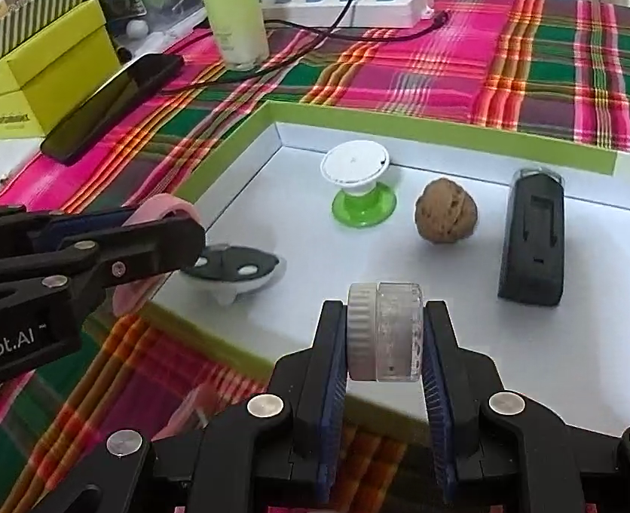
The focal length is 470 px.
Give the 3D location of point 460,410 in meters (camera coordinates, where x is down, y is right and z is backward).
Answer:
(0.027, 0.024, -0.075)

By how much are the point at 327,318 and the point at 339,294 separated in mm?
96

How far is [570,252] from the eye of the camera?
19.0cm

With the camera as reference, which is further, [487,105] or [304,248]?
[487,105]

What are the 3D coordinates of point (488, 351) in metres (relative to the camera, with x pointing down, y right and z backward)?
(0.039, 0.068, -0.173)

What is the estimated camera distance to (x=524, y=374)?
0.534 feet

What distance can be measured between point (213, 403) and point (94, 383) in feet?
0.23

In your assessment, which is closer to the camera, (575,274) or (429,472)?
(429,472)

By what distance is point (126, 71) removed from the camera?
1.430ft

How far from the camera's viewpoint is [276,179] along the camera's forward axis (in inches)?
10.76

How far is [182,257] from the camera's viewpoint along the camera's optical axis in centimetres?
15.6

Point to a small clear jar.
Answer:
(385,335)

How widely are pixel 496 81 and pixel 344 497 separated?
283 mm

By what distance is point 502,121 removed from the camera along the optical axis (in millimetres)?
263

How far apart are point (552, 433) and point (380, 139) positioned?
0.20 meters

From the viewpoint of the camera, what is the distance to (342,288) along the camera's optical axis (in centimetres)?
21.2

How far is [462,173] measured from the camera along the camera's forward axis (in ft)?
0.77

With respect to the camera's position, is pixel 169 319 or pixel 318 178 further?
pixel 318 178
